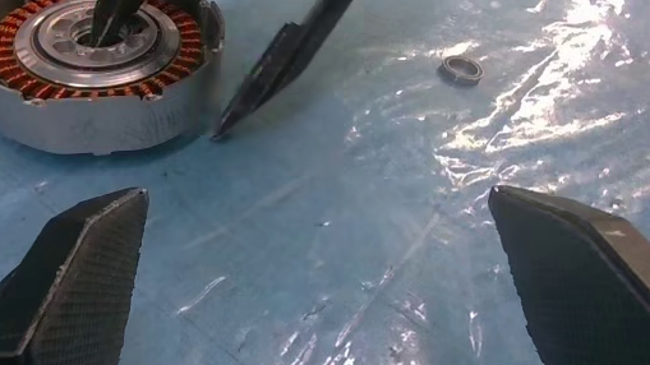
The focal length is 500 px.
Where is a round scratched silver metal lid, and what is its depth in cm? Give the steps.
Position in the image: (50, 47)
Edge pixels: (14, 43), (179, 43)
Span in the image = 179 − 14 = 165 px
True span ≈ 5.9 cm
Depth = focal length × true span / span in the image = 500 × 5.9 / 165 = 17.9 cm
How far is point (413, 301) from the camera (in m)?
0.151
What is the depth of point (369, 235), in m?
0.167
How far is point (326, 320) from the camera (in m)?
0.144
